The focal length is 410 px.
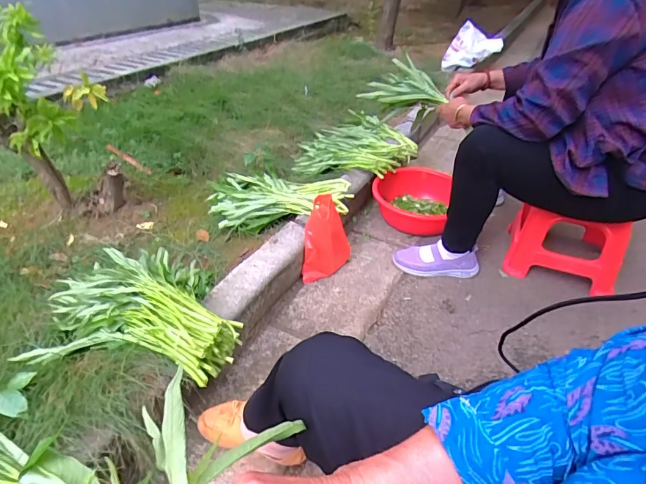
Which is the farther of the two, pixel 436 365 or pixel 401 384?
pixel 436 365

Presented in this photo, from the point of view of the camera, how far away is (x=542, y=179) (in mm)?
1045

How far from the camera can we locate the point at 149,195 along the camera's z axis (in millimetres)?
1507

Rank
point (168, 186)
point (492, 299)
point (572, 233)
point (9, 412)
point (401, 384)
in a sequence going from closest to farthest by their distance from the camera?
point (401, 384) < point (9, 412) < point (492, 299) < point (572, 233) < point (168, 186)

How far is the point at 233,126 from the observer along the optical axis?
7.000 feet

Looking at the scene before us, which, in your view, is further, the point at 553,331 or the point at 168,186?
the point at 168,186

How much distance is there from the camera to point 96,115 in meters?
2.052

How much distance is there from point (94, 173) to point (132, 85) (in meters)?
1.113

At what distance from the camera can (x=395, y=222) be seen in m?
1.501

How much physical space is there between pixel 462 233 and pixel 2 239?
1375mm

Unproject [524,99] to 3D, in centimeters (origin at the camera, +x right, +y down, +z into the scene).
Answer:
(46.2, -32.6, 94.8)

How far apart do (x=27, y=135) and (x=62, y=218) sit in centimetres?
33.2

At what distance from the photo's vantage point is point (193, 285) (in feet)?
3.331

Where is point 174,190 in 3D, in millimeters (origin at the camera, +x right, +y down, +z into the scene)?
(-583, -203, 1625)

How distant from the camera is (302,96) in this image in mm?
2485

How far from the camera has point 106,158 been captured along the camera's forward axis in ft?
5.744

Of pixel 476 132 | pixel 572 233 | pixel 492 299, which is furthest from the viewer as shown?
pixel 572 233

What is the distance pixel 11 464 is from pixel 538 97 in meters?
1.201

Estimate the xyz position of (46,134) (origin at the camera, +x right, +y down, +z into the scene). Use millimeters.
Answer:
(-702, -275, 1052)

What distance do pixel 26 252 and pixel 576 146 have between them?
1468 mm

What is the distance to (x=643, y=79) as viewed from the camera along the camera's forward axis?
0.859m

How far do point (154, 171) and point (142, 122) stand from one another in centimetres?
41.1

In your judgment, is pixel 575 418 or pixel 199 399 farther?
pixel 199 399
